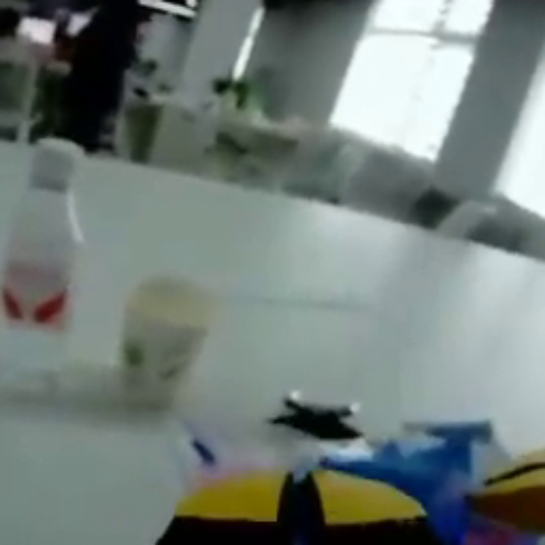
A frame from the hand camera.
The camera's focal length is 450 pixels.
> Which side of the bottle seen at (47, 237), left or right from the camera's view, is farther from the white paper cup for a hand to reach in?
left
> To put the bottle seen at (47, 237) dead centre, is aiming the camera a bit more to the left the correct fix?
yes
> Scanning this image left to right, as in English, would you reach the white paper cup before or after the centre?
before
